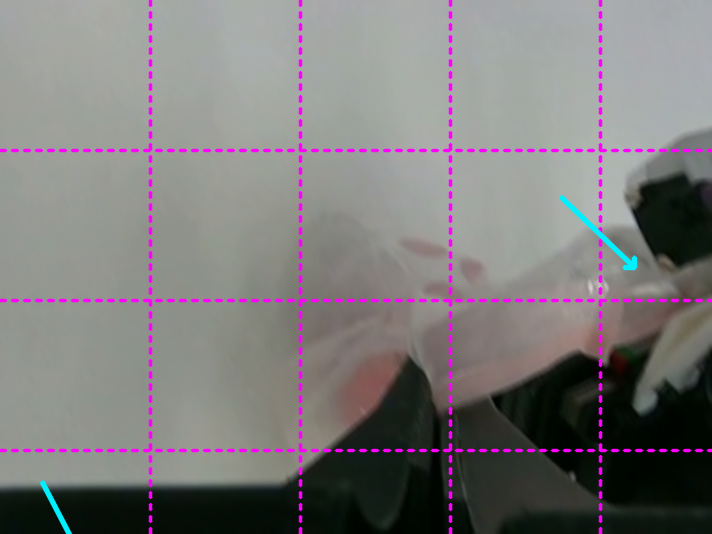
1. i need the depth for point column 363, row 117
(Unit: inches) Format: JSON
{"estimate_in": 16.2}
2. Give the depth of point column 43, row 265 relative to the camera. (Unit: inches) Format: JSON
{"estimate_in": 12.1}
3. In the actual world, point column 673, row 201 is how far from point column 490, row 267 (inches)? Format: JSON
{"estimate_in": 11.1}
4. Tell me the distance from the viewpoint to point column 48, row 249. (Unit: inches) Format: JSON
{"estimate_in": 12.2}
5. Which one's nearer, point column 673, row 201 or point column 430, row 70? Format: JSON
{"estimate": "point column 673, row 201"}
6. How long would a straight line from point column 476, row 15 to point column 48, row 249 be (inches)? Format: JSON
{"estimate_in": 12.6}
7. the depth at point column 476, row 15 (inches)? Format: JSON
{"estimate_in": 18.9}
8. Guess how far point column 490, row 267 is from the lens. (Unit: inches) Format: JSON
{"estimate_in": 17.7}
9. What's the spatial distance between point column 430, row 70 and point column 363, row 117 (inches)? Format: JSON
{"estimate_in": 2.7}
